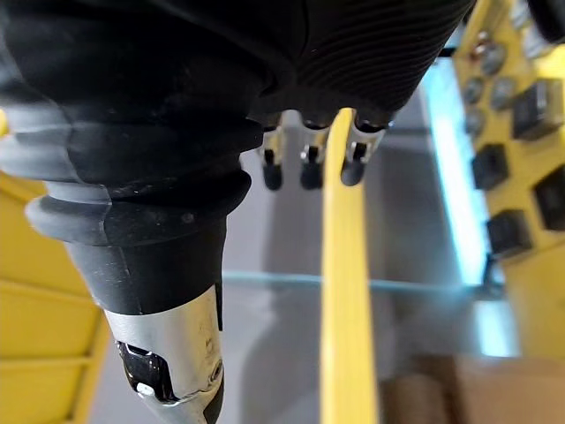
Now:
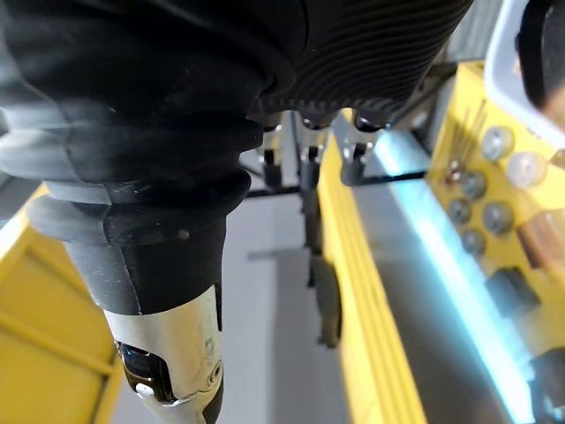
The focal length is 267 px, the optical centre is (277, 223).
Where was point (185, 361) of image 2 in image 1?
on the gripper
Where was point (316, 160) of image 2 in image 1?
on the gripper
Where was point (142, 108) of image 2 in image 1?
on the gripper
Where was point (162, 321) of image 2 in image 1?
on the gripper
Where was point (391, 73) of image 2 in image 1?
on the gripper
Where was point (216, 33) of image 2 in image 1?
on the gripper
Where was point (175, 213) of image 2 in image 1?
on the gripper
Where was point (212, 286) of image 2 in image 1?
on the gripper
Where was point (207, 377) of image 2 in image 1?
on the gripper
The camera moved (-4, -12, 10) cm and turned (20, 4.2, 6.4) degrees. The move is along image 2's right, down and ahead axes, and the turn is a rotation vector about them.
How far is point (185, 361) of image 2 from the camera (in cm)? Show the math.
Match in image 1: it moves with the camera, so can't triangulate
Depth by eye ≈ 9.7 cm
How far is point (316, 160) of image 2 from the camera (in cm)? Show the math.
Match in image 1: it moves with the camera, so can't triangulate
Depth by eye ≈ 18.4 cm
